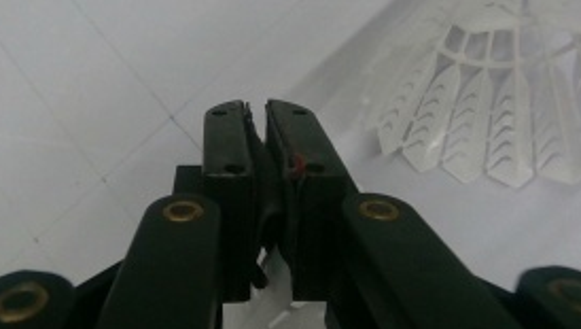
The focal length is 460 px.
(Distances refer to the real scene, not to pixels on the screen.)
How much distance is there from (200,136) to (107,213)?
3.9 cm

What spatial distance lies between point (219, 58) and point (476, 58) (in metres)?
0.078

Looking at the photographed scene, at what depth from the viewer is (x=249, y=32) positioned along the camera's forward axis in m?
0.150

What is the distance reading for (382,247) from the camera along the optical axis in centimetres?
7.2

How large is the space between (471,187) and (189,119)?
0.284ft

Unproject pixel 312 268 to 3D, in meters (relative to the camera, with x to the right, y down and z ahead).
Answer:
(0.004, 0.020, 0.089)

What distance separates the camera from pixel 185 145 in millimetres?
145

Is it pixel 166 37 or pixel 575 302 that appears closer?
pixel 575 302

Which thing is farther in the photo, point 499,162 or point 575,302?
point 499,162

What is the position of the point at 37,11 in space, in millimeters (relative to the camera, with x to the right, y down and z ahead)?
(-92, -55, 156)

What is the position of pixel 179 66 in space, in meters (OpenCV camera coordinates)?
(-0.037, -0.032, 0.150)

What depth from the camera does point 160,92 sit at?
0.149 metres

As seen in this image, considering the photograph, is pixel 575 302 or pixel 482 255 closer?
pixel 575 302

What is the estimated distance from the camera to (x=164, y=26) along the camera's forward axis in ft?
0.500

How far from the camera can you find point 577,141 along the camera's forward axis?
0.450ft

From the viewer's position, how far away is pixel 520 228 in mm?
136

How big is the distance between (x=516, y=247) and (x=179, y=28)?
0.399ft

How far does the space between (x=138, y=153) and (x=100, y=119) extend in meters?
0.019

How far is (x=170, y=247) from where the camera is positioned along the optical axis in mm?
67

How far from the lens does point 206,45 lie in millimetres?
150

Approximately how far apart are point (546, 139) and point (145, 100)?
4.72 inches
